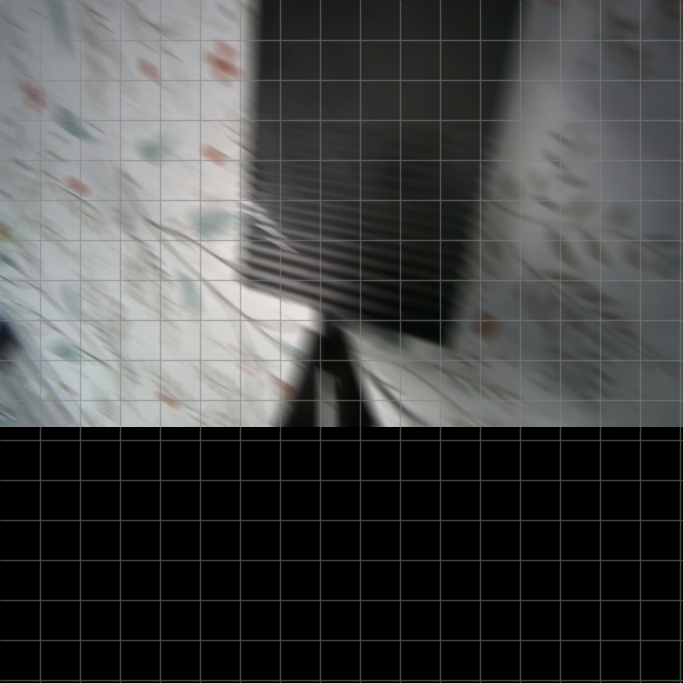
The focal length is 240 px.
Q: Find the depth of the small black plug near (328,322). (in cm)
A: That's 8.6 cm.
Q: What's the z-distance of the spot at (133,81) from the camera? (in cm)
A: Looks like 11.6 cm.
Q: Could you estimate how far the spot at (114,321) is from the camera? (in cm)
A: It's 15.2 cm away.
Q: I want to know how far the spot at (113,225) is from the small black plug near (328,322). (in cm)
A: Roughly 13.7 cm in a straight line.
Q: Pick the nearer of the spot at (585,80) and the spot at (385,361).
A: The spot at (585,80), it seems.
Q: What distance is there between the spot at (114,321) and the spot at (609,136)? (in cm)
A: Estimated: 24.9 cm.
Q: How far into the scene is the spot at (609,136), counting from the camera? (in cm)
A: Roughly 6.9 cm.
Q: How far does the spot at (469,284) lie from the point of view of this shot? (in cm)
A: I'd estimate 8.7 cm.
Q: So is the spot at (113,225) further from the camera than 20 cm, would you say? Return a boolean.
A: False
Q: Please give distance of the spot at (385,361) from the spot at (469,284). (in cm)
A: Around 4.7 cm.
